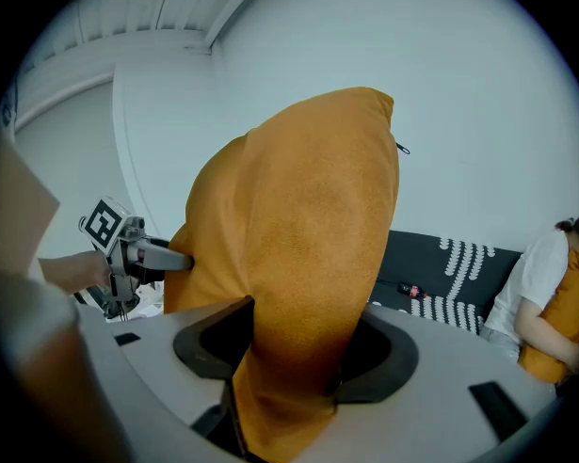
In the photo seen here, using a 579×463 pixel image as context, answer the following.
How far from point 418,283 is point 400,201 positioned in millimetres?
459

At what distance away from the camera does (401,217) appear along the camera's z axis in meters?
0.648

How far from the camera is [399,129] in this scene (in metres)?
0.472

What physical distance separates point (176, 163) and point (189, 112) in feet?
1.681

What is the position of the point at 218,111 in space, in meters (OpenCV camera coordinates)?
(-0.715, -1.202, 1.080)

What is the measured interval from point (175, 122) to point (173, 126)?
4.0 cm

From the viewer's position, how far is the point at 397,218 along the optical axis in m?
0.665

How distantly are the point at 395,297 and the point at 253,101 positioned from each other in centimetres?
166.8

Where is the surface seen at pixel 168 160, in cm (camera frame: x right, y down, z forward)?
(-103.0, -59.8, 91.9)

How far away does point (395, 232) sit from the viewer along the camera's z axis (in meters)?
0.685

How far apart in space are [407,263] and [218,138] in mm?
1792

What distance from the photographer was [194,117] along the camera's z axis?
95.1cm

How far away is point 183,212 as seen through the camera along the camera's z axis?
1.086m

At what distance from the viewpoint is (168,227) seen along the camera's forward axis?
1.021 m

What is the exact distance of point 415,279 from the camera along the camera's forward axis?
601 millimetres

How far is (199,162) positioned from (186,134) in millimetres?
294

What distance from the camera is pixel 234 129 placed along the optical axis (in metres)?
1.133

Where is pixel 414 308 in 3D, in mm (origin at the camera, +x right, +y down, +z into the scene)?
(636, 397, 532)
